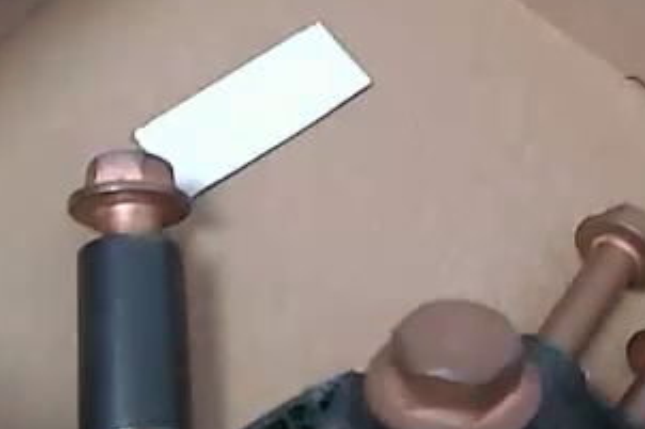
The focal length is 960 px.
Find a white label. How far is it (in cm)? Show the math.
Pixel: (255, 107)
Edges: (231, 74), (276, 148)
Size in pixels = sqrt((276 - 231)^2 + (148 - 74)^2) = 87 px
Actual size: about 1.9 cm
Depth = focal length * actual size / size in pixels = 960 * 1.9 / 87 = 21.0 cm
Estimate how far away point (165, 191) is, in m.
0.165
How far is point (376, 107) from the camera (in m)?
0.209
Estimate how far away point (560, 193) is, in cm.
21.8
